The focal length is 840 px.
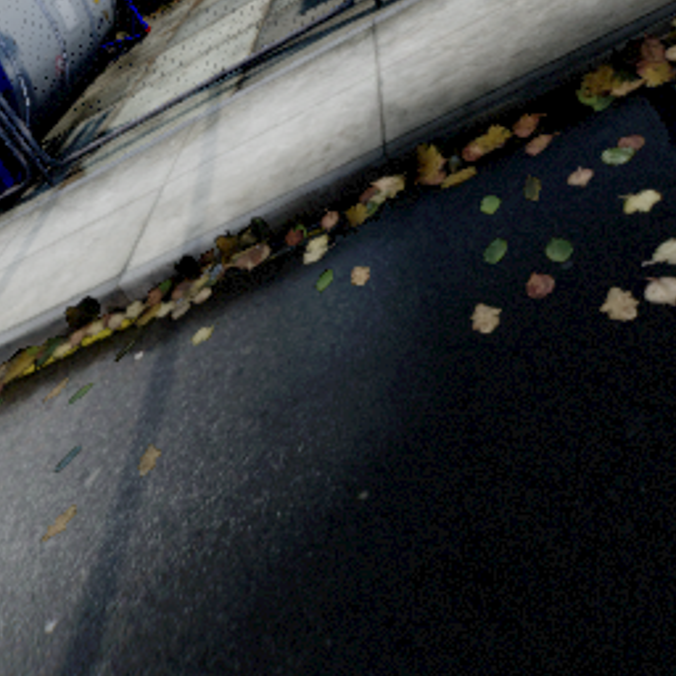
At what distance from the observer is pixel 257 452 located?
11.3 feet

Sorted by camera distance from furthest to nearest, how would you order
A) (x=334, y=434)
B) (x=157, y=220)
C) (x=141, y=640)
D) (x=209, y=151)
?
1. (x=209, y=151)
2. (x=157, y=220)
3. (x=334, y=434)
4. (x=141, y=640)

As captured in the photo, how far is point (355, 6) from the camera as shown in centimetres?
774

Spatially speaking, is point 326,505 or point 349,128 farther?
point 349,128

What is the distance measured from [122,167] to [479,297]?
487 centimetres

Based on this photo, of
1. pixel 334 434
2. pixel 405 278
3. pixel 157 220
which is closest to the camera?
pixel 334 434

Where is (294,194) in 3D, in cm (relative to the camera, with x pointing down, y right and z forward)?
(-85, -27, 481)

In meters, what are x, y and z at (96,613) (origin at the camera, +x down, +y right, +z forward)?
(0.97, -0.89, 3.19)

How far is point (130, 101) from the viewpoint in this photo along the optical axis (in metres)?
9.89

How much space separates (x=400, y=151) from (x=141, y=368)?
1.83 meters

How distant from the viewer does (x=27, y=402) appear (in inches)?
195

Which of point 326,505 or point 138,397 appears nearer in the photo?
point 326,505

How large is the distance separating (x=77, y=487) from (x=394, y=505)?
1.74m

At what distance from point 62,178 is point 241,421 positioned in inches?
225

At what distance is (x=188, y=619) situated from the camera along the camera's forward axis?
2.94 m

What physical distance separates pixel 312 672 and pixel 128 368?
2461 millimetres

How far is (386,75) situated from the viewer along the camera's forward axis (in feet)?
18.5

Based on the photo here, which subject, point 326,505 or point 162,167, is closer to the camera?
point 326,505

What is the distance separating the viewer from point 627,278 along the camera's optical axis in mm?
3140

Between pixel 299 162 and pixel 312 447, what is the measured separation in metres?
2.40

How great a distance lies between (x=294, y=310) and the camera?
419 cm

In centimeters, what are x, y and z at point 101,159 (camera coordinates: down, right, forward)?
(-181, -239, 814)

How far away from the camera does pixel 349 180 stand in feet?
15.4
